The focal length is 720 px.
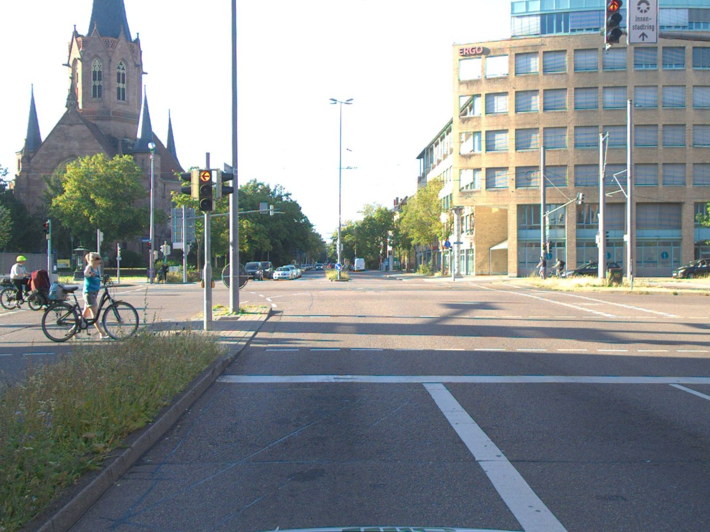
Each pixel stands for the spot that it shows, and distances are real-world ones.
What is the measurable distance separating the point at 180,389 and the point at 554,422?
383cm

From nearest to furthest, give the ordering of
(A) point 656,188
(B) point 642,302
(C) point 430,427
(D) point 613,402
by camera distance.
1. (C) point 430,427
2. (D) point 613,402
3. (B) point 642,302
4. (A) point 656,188

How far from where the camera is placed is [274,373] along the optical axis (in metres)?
9.72

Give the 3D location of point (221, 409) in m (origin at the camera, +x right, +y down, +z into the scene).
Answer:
(-1.36, 1.40, 7.31)

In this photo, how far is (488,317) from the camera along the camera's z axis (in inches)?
701

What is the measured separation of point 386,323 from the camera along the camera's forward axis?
16.2 meters

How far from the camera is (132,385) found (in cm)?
668

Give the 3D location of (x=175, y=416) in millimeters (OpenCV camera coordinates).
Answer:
(-1672, 1338, 6706)

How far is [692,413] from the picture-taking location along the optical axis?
7.21 metres

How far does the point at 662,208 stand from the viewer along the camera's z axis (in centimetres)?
6835

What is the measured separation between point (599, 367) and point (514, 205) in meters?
61.3

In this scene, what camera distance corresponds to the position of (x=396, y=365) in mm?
10350

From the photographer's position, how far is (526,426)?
6.61 metres

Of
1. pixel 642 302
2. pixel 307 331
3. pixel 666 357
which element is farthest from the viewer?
pixel 642 302

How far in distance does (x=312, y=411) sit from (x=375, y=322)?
9.26 metres

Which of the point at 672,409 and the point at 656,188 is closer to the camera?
the point at 672,409

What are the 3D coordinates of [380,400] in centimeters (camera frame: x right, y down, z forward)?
(28, 140, 784)

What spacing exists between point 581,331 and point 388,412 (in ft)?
28.4

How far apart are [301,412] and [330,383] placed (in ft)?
5.27

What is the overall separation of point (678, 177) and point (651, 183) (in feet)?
8.33

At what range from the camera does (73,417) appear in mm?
5538

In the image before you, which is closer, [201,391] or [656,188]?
[201,391]

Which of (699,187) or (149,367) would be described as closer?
(149,367)
